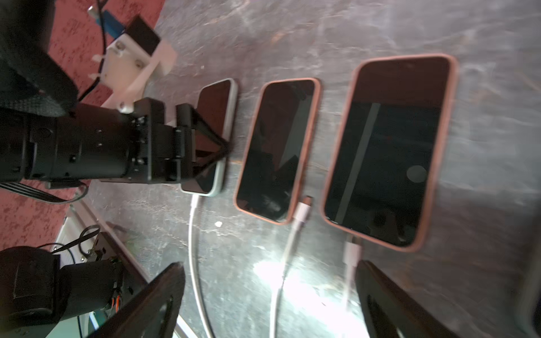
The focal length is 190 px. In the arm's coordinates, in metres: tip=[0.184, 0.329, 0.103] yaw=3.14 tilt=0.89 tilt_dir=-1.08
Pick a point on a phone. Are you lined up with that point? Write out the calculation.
Phone: at (282, 124)
Where the gripper would land if lowered vertically: (320, 254)
Gap right in the image ≈ -0.031 m
Gap up in the image ≈ 0.125 m
Image right, in the arm's axes = (cos(yaw), sin(yaw)) = (cos(3.14), sin(3.14)) = (-1.000, 0.002)
Image up, in the arm's axes = (-sin(yaw), cos(yaw)) = (-0.002, -1.000)
Move = gap right × image right + gap up × image up = -0.031 × (-1.000, 0.002) + 0.125 × (-0.002, -1.000) = (0.031, -0.125) m
Target = tip + move = (0.184, 0.329) + (0.031, -0.125) = (0.215, 0.204) m
Distance to move = √(0.031² + (-0.125)²) = 0.129 m
Lined up (within 0.02 m)? 0.129 ≥ 0.02, so no
